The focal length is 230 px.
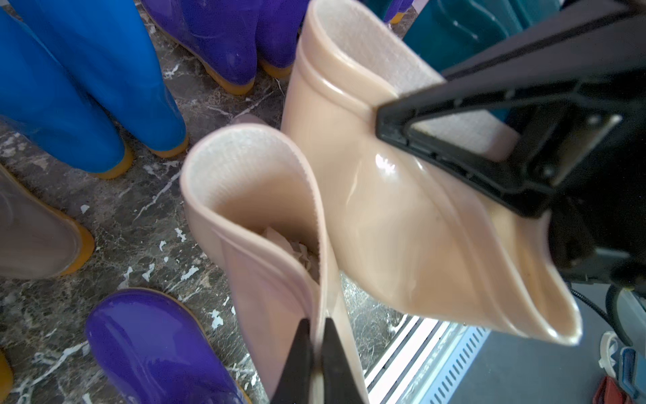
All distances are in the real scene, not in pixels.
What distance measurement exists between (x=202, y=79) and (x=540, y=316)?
0.448 meters

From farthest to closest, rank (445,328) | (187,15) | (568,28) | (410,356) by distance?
(445,328) → (410,356) → (187,15) → (568,28)

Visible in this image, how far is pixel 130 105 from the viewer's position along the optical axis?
22.4 cm

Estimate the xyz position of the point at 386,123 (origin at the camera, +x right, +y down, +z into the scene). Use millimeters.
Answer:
(32, -33, 102)

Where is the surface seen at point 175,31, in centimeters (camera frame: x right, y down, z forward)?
(-20.6, -23.4, 33.2)

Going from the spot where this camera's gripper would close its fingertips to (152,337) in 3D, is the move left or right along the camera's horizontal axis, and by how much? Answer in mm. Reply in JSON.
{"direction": "left", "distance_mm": 177}

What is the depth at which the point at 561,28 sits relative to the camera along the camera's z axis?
77 millimetres

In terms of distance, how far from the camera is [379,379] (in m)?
0.347

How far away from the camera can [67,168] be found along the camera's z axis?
29.1 centimetres

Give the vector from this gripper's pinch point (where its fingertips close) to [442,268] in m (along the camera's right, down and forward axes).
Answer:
(0.069, -0.016, 0.027)

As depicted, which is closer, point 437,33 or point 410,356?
point 437,33

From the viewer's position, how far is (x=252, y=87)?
385mm

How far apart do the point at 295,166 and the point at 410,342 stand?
1.315ft

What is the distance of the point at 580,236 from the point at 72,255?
411 millimetres

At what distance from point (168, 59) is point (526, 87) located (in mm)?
446

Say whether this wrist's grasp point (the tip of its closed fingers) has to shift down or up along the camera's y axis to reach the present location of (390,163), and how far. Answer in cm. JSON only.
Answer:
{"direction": "up", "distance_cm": 6.8}

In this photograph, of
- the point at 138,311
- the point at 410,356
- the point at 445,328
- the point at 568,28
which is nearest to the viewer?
the point at 568,28

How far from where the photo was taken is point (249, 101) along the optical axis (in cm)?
37.8

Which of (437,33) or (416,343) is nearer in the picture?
(437,33)

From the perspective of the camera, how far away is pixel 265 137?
0.085 m

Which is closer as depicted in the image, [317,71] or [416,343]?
[317,71]

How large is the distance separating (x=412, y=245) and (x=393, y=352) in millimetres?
318

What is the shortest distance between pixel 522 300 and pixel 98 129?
36.9 cm

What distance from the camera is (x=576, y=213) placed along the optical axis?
8.5 cm

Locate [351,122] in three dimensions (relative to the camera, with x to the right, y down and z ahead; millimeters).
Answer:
(18, -36, 109)

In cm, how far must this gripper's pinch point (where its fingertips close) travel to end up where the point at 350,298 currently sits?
28.5

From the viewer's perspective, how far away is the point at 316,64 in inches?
3.83
